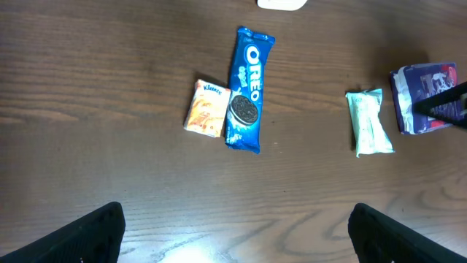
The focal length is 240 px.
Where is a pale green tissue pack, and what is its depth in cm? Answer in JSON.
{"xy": [372, 139], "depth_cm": 44.5}
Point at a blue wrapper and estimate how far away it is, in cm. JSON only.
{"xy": [255, 43], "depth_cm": 38.4}
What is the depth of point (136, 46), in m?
0.340
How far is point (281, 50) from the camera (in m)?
0.421
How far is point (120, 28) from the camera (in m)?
0.335
